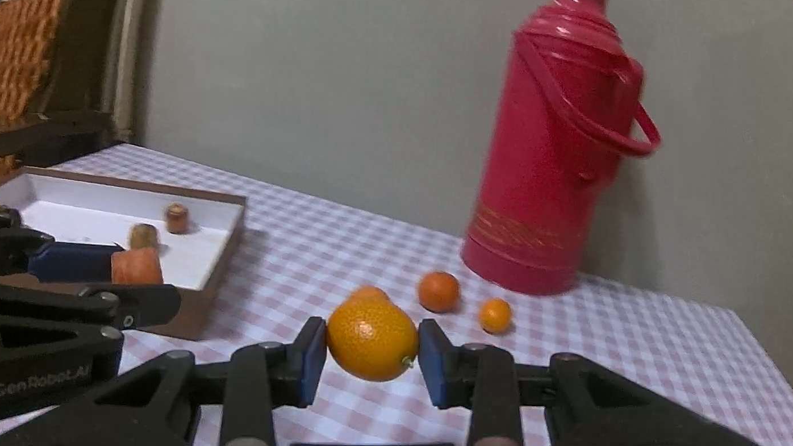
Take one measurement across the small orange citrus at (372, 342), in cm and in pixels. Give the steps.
Real span ≈ 2.8 cm
Opposite edges: (372, 298), (372, 380)
Apparent span = 380 - 298 = 82 px
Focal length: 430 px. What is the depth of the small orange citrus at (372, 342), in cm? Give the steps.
Distance = focal length × real span / apparent span = 430 × 2.8 / 82 = 14.7 cm
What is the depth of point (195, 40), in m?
0.70
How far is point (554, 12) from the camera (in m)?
0.41
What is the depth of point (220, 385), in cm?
8.6
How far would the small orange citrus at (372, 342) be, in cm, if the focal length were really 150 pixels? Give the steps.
Distance = focal length × real span / apparent span = 150 × 2.8 / 82 = 5.1 cm
